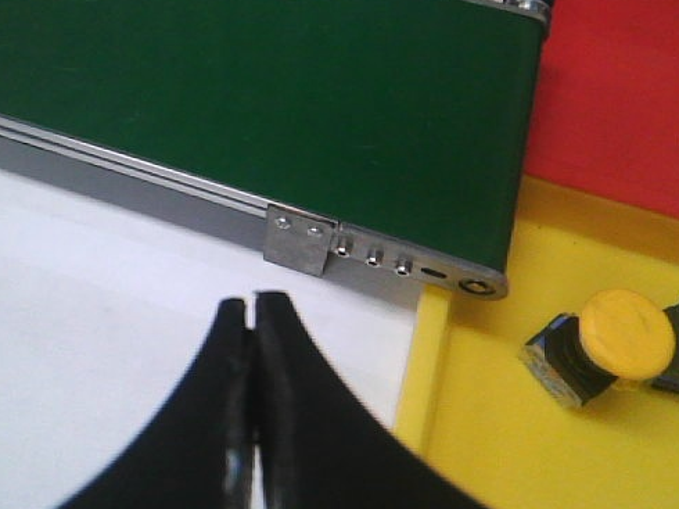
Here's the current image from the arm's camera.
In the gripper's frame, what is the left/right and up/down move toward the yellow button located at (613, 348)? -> 0.147 m right and 0.100 m down.
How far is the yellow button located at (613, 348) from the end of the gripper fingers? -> 0.227 m.
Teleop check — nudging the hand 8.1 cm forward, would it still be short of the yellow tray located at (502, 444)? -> Yes.
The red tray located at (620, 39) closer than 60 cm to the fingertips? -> Yes.
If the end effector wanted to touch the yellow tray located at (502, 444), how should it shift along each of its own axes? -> 0.120 m right, 0.175 m down and 0.169 m forward.
